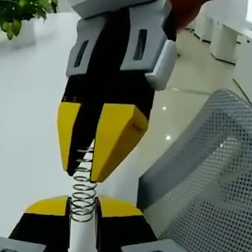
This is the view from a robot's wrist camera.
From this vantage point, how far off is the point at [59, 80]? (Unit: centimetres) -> 44.9
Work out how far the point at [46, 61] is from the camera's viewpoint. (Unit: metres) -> 0.540
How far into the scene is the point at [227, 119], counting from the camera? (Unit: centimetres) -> 16.6
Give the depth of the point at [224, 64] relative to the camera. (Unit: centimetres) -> 311.9
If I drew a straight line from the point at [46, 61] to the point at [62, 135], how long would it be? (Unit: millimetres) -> 529
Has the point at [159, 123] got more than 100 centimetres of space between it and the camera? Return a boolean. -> true
